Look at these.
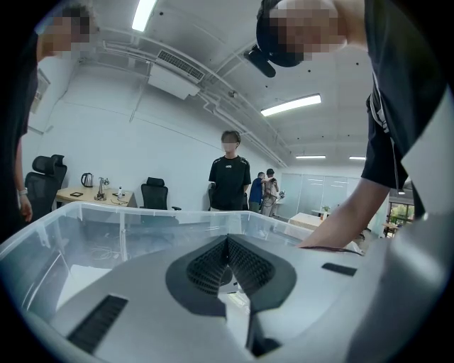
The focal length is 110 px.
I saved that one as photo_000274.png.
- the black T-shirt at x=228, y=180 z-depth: 1.25 metres.
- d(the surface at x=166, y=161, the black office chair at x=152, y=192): 0.73 metres.
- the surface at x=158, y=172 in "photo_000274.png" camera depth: 2.00 metres.
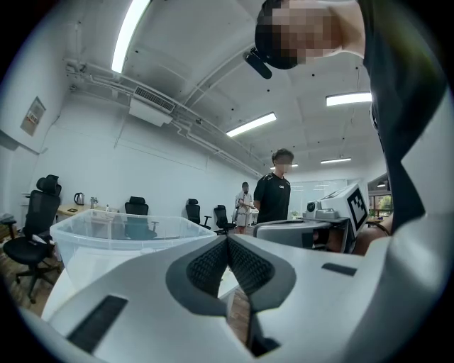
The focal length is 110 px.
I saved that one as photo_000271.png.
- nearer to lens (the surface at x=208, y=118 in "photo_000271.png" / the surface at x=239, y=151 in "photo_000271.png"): The surface at x=208, y=118 in "photo_000271.png".
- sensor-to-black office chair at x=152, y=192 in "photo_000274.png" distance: 1.78 metres.
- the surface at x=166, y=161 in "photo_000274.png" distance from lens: 2.10 metres.
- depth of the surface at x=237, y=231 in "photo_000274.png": 0.48 metres.
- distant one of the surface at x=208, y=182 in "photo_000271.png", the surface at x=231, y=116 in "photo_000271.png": The surface at x=208, y=182 in "photo_000271.png".
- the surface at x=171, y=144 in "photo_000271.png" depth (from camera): 2.78 metres.
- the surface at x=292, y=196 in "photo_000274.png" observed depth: 5.03 metres.
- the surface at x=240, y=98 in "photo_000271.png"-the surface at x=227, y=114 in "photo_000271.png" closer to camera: The surface at x=240, y=98 in "photo_000271.png".
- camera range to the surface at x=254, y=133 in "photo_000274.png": 3.65 metres.
